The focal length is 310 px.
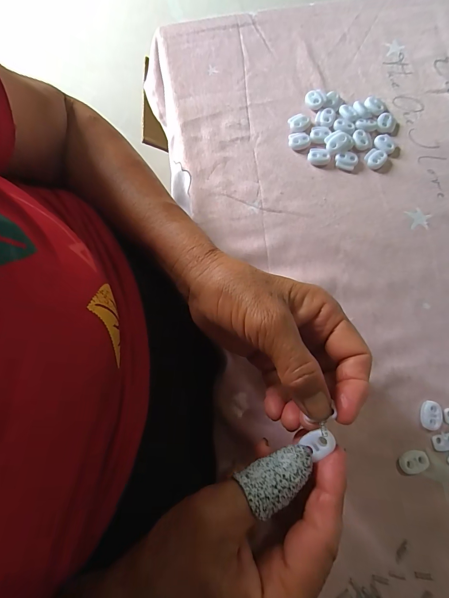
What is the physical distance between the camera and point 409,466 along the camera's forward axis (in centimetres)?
23.5

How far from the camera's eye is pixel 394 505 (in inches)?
9.10

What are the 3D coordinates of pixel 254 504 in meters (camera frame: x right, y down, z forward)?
(0.015, 0.101, 0.151)

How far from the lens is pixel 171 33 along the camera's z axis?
34.6 centimetres

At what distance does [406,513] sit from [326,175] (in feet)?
0.968

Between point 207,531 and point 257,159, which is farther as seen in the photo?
point 257,159

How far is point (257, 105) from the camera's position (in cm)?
32.3

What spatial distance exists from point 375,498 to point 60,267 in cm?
26.9

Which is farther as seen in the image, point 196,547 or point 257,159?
point 257,159

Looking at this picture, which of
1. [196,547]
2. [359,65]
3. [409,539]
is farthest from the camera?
[359,65]

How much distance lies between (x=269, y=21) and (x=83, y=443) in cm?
45.1

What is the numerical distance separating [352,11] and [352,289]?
13.03 inches

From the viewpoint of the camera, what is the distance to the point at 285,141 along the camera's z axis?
309 mm

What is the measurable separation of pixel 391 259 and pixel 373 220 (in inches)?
1.60

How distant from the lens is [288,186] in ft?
0.972

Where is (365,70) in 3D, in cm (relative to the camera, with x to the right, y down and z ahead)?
(15.4, -24.9, 33.3)

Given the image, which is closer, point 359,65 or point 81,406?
point 81,406

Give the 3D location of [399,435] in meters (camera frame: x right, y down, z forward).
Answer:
(0.140, 0.109, 0.245)

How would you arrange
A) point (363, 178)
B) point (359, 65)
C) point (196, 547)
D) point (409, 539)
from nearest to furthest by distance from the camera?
point (196, 547) → point (409, 539) → point (363, 178) → point (359, 65)

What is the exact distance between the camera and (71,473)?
0.155 metres

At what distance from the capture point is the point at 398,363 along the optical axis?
259 mm

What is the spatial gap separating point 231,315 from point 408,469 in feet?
0.629

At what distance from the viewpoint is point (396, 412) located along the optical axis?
25.0 centimetres
